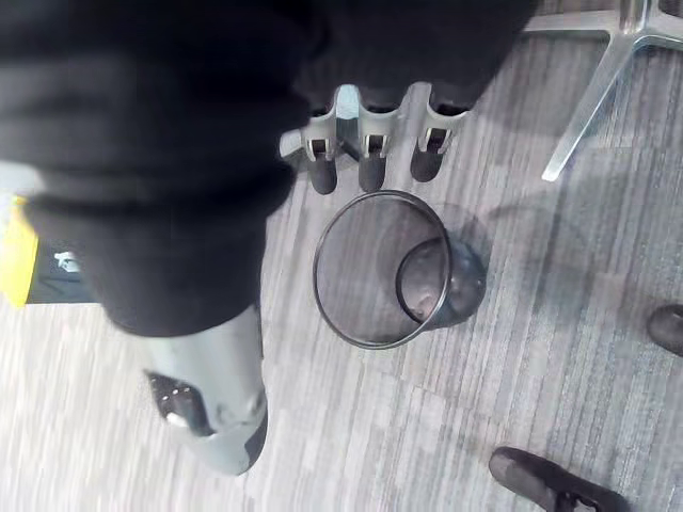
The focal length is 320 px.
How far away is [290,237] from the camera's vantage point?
92.5 centimetres

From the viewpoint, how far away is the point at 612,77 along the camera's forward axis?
490 mm

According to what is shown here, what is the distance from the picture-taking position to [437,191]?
673 millimetres

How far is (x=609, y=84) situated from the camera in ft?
1.622

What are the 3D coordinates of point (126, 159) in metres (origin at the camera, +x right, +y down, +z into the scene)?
(-0.027, -0.014, 0.043)

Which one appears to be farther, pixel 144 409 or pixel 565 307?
pixel 144 409

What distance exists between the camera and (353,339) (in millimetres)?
461

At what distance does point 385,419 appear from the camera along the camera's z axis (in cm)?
67.1

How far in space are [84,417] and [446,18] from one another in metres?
2.215

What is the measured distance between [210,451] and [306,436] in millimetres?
805

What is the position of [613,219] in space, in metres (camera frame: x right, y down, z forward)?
(0.430, -0.072, 0.497)

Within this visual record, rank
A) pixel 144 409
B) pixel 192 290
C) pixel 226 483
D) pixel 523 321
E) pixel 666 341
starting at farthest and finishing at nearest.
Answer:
pixel 144 409 > pixel 226 483 > pixel 523 321 > pixel 666 341 > pixel 192 290

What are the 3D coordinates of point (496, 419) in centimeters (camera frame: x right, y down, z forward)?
(27.9, 26.2, 55.2)

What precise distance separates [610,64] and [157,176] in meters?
0.691

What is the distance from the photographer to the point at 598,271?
49.9 centimetres

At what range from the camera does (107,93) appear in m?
0.039

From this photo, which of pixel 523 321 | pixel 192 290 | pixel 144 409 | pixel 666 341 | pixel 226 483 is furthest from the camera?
pixel 144 409

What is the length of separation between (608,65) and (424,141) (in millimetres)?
569

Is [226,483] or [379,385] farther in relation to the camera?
[226,483]

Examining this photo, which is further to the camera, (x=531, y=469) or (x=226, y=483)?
(x=226, y=483)

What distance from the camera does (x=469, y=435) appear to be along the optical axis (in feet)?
1.886

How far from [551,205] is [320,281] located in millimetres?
409

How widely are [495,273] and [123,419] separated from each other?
158.7 cm
